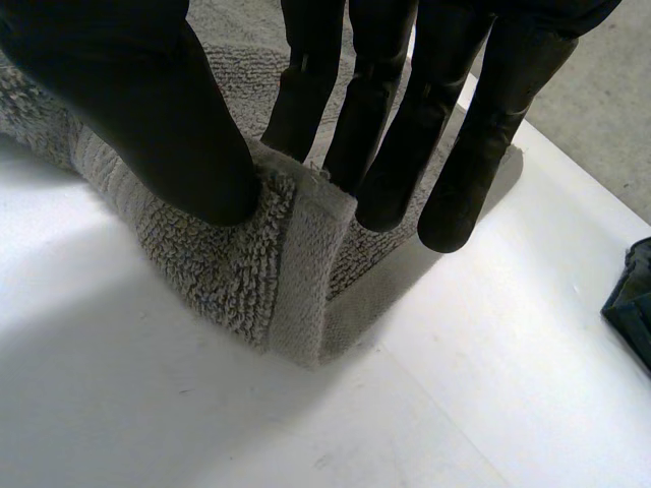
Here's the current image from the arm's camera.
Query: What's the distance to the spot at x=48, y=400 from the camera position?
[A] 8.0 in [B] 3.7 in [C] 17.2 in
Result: B
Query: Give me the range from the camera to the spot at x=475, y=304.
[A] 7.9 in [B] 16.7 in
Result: A
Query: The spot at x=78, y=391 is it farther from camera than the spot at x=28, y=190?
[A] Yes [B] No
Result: B
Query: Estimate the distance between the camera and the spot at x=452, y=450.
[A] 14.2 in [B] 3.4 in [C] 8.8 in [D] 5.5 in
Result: D
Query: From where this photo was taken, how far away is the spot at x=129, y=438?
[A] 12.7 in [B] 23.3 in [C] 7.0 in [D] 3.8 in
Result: D
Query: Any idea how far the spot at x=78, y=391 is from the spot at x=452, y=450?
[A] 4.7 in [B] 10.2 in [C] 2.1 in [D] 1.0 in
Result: A
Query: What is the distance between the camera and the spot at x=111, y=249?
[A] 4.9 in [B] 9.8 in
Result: A
